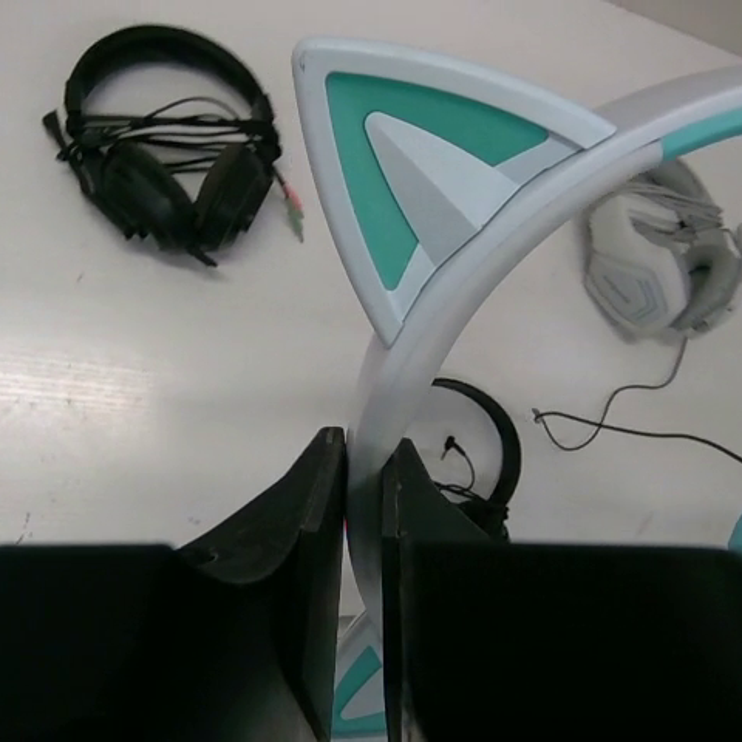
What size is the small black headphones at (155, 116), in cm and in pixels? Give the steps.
True size ≈ 18.1 cm
Edges: (99, 40), (240, 232)
Size in pixels = sqrt((240 - 99)^2 + (232 - 40)^2) = 238 px
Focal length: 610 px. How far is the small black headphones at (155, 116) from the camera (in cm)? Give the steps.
Distance = focal length * true size / size in pixels = 610 * 18.1 / 238 = 46.4 cm
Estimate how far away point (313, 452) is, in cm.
12.7
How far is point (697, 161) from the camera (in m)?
0.770
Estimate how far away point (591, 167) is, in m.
0.099
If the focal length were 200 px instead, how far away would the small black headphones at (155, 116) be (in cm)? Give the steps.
Distance = focal length * true size / size in pixels = 200 * 18.1 / 238 = 15.2 cm
